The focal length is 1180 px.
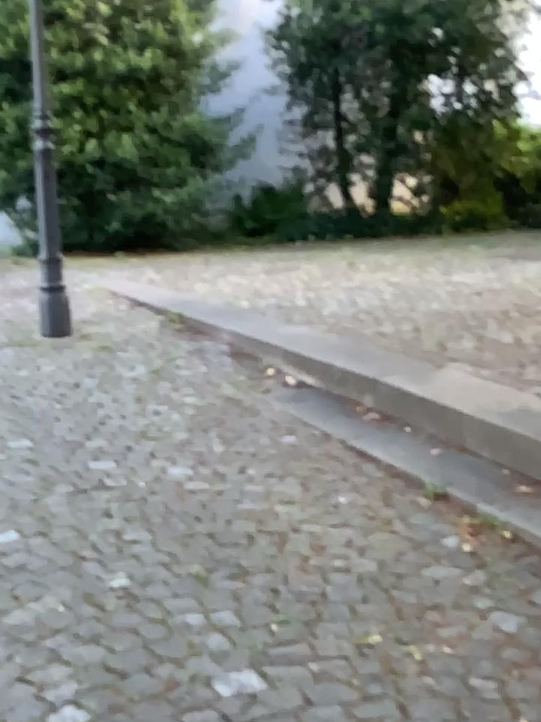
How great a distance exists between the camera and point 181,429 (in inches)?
193

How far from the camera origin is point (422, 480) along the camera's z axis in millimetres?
4212

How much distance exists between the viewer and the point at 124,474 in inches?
167

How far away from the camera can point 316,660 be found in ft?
9.08

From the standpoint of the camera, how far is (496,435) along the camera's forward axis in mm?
4217

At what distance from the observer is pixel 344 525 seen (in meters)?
3.73

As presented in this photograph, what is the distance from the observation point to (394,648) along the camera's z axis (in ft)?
9.31

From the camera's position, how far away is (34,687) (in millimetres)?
2591
